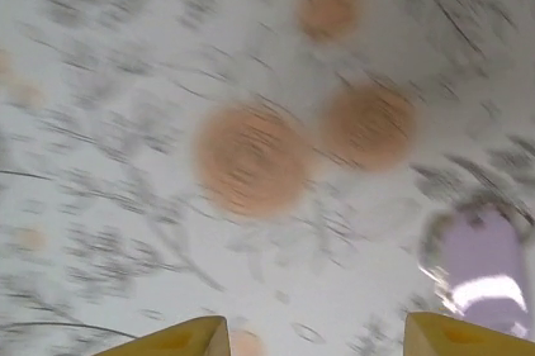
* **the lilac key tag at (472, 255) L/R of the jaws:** Right
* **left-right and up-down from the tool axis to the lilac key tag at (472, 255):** 49 mm to the right and 23 mm down
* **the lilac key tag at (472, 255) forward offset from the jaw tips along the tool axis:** 54 mm
